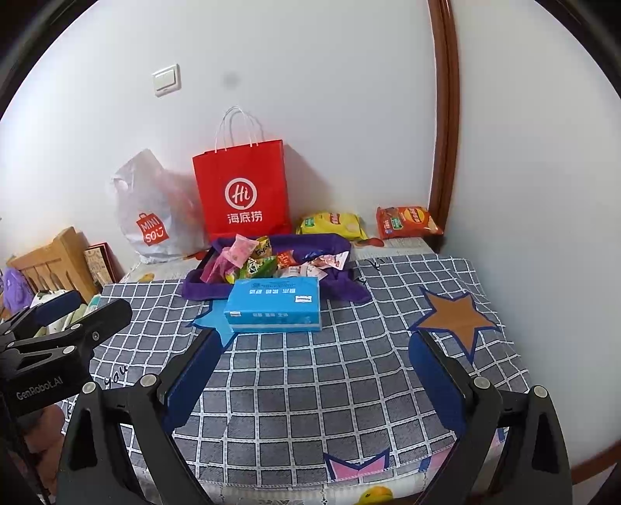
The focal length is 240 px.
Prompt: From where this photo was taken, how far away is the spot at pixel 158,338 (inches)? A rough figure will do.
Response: The camera is 15 in from the spot at pixel 158,338.

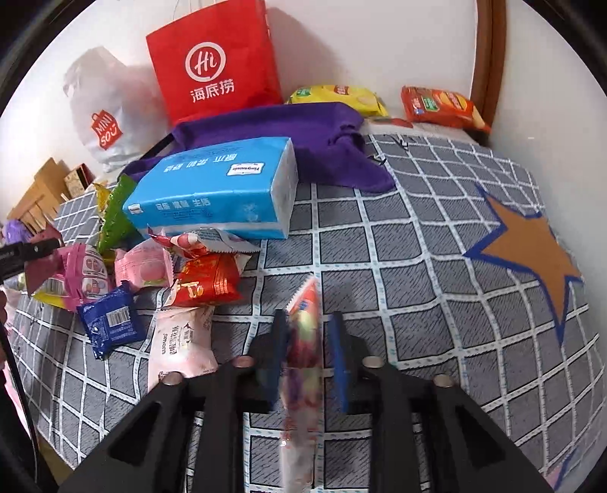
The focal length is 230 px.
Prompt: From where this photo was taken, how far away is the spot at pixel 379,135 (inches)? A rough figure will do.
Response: The camera is 11 in from the spot at pixel 379,135.

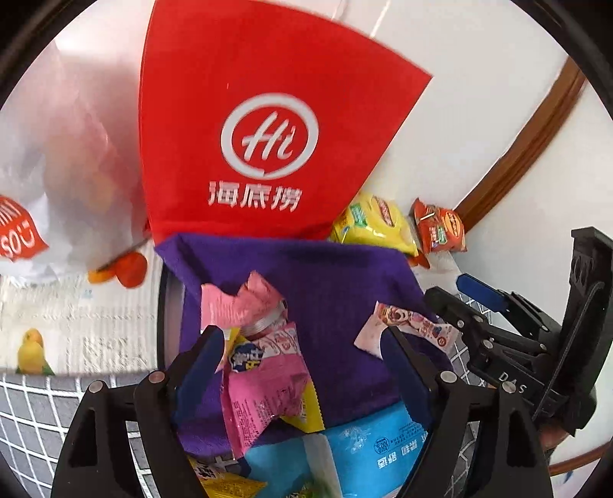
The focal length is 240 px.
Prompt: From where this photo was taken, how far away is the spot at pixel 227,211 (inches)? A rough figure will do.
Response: The camera is 9 in from the spot at pixel 227,211.

